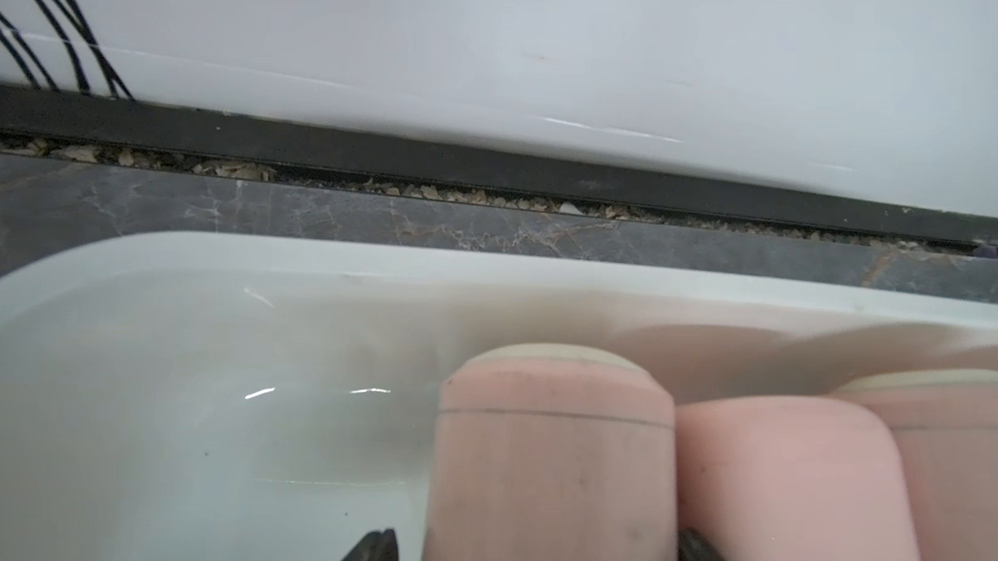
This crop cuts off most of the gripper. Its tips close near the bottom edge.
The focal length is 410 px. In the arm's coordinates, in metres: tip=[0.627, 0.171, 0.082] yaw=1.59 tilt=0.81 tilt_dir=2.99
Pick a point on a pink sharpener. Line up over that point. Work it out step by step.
Pink sharpener: pixel (548, 490)
Spot straight below the gripper: (534, 550)
Error right in the picture ≈ -0.003 m
Error up in the picture ≈ 0.013 m
Picture right, in the arm's axes = (cos(yaw), sin(yaw)) = (cos(1.59), sin(1.59)) = (-0.019, 1.000)
Picture up, in the arm's axes = (-sin(yaw), cos(yaw)) = (-1.000, -0.019)
Move = error right · picture right + error up · picture up = -0.003 · (-0.019, 1.000) + 0.013 · (-1.000, -0.019) = (-0.013, -0.003) m
New position = tip + move = (0.627, 0.171) + (-0.013, -0.003) = (0.614, 0.168) m
Length of the move = √((-0.013)² + (-0.003)²) = 0.013 m
Already lined up (within 0.02 m)? 0.013 < 0.02, so yes
